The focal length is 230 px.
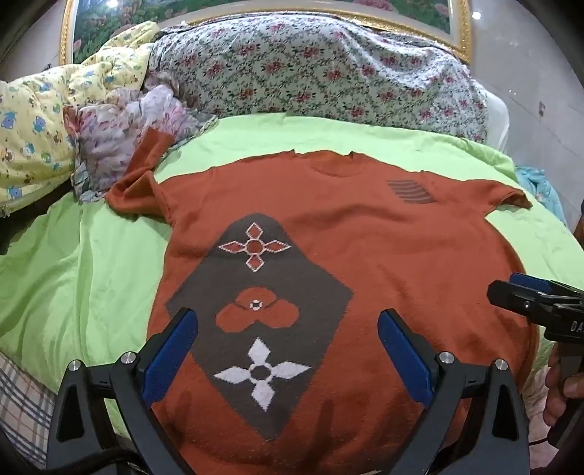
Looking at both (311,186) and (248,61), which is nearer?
(311,186)

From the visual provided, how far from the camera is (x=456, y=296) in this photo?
214 mm

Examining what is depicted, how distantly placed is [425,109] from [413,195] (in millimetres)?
544

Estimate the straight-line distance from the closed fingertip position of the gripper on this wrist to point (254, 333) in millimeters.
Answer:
78

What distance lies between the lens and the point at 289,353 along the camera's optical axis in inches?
6.85

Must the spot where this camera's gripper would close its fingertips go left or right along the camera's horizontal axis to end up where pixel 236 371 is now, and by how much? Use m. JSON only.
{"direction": "left", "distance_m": 0.044}

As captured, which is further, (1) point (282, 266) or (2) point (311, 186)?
(2) point (311, 186)

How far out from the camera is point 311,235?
0.269 meters

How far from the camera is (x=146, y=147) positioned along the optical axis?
0.427m

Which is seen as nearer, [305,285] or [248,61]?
[305,285]

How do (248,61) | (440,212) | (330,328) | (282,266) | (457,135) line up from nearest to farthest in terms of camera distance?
(330,328), (282,266), (440,212), (248,61), (457,135)

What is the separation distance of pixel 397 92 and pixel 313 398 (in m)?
0.852

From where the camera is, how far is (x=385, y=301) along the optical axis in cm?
21.2

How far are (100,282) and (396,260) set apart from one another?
1.257 feet

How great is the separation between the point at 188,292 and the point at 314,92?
67.8cm

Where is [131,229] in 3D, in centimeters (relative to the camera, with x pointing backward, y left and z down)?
(-29.2, 25.3, -2.4)

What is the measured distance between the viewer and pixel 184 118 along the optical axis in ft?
1.749

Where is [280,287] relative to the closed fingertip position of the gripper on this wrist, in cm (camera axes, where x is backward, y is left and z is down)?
(-9.1, 1.0, 0.9)

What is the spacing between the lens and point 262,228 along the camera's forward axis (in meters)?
0.268

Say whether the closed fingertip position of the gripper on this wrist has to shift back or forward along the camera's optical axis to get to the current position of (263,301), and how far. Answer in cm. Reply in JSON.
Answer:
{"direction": "forward", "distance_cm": 7.8}

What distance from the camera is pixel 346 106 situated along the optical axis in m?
0.623

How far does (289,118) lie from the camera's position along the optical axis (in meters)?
0.620

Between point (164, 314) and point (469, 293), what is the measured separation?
356 mm

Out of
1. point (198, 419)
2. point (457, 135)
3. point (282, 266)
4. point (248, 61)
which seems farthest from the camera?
point (457, 135)

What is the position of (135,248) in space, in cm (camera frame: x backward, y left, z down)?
(-26.2, 21.9, 0.6)

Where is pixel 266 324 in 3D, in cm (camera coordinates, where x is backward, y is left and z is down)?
(-19.2, 2.2, 7.2)

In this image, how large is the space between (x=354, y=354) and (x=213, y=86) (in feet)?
2.506
